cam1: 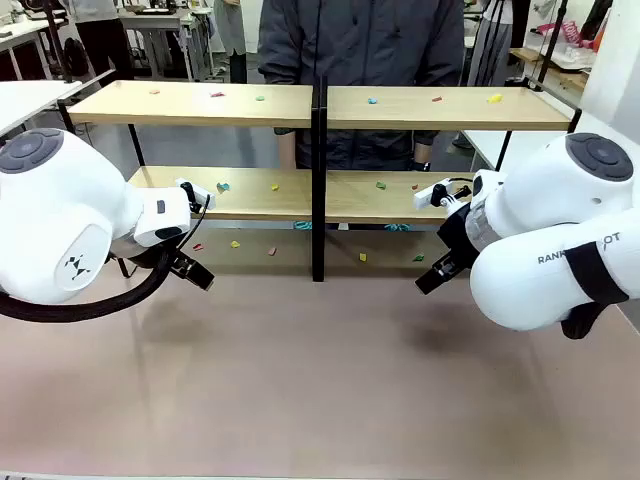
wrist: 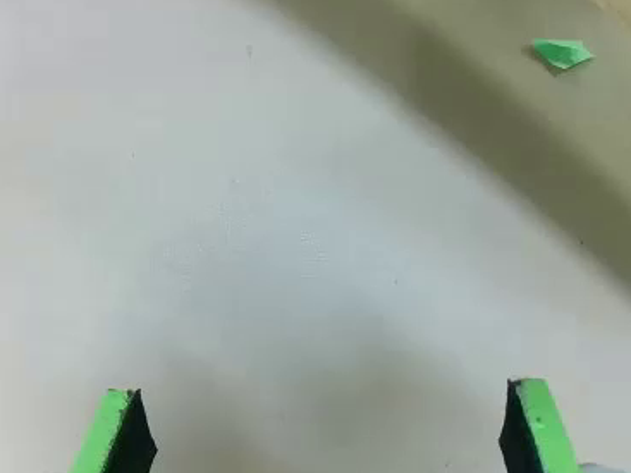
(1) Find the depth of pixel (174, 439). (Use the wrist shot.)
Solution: about 237 mm
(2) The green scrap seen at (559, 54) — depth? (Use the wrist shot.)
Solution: about 269 mm
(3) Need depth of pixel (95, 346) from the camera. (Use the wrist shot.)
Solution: about 236 mm
